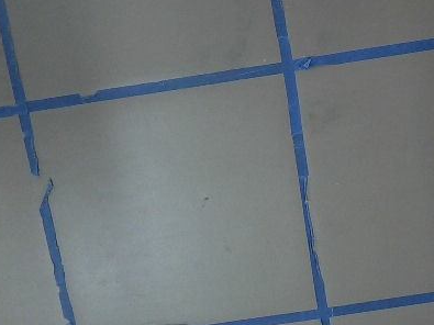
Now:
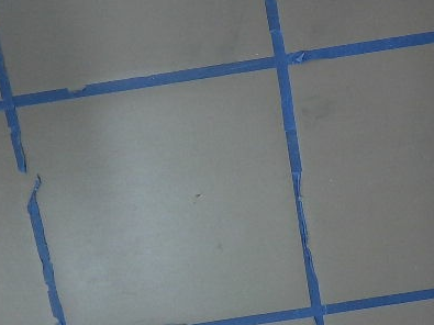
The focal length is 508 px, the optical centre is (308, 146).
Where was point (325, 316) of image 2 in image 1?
[332, 319]
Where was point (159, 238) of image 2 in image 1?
[168, 241]
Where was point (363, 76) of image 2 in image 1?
[368, 81]
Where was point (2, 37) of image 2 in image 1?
[17, 44]
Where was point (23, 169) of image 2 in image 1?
[36, 173]
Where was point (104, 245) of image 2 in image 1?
[115, 247]
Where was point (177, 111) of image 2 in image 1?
[186, 116]
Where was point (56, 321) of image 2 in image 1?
[67, 322]
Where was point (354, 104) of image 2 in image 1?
[360, 109]
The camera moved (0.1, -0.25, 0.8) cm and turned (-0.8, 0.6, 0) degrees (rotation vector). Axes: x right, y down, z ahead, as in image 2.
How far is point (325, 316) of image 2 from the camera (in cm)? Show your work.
In image 1: (332, 319)
Lens distortion: small
With the camera's turn undone = (332, 319) rotated by (0.8, -0.6, 0) degrees = (327, 311)
Disparity in y = 311 - 316 = -5 px, too small to triangulate
Depth by eye ≈ 49.3 cm
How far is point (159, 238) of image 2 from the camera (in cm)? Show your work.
In image 1: (168, 241)
Lens distortion: small
With the camera's turn undone = (168, 241) rotated by (0.8, -0.6, 0) degrees = (163, 234)
Disparity in x = 163 - 159 = 4 px, too small to triangulate
Depth by eye ≈ 47.7 cm
